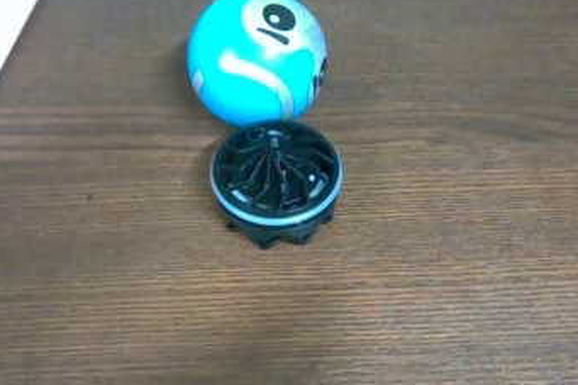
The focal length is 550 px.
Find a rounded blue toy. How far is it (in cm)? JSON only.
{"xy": [258, 50], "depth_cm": 21.5}
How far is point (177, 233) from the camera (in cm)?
23.1
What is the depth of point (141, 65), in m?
0.286
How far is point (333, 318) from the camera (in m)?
0.211
